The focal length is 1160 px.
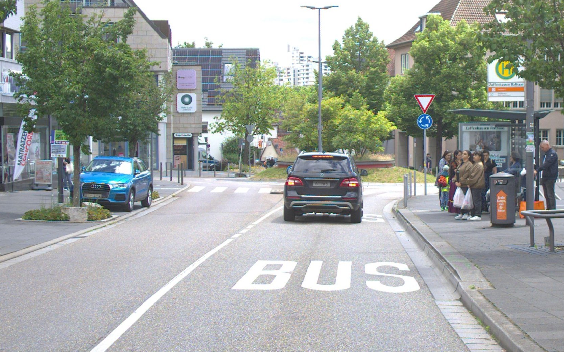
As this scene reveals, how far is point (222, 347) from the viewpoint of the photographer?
962cm

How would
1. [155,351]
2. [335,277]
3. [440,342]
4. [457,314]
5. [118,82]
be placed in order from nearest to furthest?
[155,351], [440,342], [457,314], [335,277], [118,82]

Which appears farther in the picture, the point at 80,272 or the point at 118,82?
the point at 118,82

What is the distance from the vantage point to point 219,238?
913 inches

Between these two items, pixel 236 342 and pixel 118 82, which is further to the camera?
pixel 118 82

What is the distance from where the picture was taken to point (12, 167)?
141 ft

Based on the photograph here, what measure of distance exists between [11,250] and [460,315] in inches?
427

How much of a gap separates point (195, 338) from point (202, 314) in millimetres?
1635

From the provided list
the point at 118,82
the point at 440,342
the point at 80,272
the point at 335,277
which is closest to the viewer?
the point at 440,342

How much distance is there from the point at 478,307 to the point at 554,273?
8.39 feet

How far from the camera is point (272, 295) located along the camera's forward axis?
1323cm

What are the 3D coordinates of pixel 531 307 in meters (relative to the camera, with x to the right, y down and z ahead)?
(2.47, 1.30, 11.41)

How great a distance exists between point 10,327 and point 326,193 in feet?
55.7

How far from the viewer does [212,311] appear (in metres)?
12.0

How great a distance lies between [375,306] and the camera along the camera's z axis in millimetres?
12636

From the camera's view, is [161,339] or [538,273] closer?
[161,339]

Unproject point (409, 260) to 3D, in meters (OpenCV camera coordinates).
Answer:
(2.03, 1.34, 18.42)

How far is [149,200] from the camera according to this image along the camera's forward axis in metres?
35.5

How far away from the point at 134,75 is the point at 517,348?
67.9ft

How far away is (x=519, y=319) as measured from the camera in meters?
10.6

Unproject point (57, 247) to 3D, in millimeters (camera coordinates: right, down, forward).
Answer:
(-4185, 1315, 21555)

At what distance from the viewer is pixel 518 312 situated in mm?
11198

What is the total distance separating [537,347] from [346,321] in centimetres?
261
